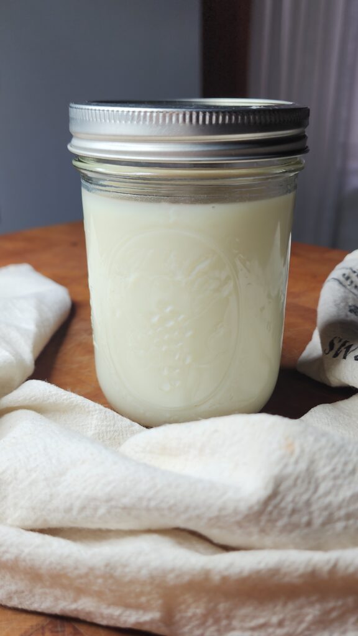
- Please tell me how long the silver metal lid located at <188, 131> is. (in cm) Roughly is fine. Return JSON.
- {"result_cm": 7}
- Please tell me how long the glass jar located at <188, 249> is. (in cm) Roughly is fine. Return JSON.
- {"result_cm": 10}
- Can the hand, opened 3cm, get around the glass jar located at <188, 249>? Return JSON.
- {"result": false}
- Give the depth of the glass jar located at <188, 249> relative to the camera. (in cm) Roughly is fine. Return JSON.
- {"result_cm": 27}
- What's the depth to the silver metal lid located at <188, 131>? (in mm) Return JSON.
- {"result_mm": 258}
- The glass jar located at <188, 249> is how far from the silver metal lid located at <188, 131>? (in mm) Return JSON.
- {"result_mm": 38}
